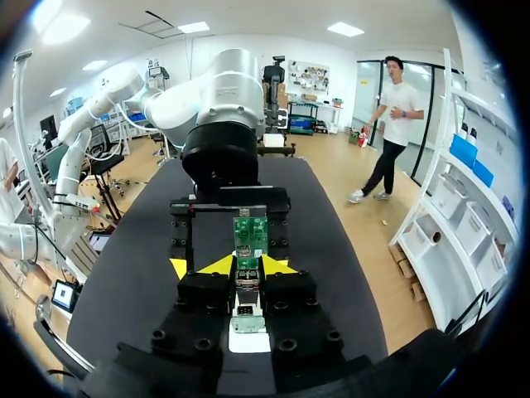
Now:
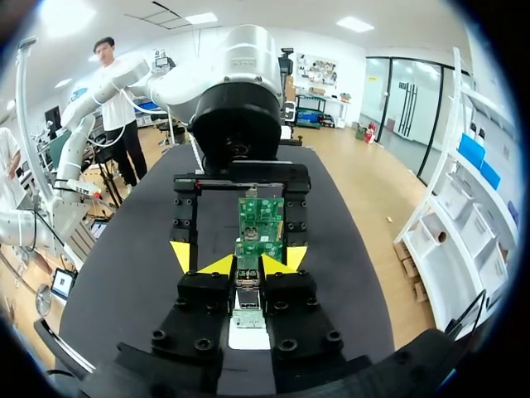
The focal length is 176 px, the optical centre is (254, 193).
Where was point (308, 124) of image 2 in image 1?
[301, 131]
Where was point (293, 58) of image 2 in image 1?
[285, 65]
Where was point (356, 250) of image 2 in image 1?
[347, 258]
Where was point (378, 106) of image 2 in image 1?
[370, 110]
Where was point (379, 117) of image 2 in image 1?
[372, 120]
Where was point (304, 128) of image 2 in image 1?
[297, 135]
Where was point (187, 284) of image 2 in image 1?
on the gripper
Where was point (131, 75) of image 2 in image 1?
[126, 91]
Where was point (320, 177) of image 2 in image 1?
[310, 187]
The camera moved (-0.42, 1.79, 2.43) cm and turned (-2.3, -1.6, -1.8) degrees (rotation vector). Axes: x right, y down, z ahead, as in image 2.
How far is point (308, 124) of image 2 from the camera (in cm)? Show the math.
In image 1: (301, 131)
Lens distortion: too large to triangulate
Estimated depth ~ 341.3 cm
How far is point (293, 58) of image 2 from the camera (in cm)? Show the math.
In image 1: (285, 65)
Lens distortion: too large to triangulate
Estimated depth ~ 286.4 cm
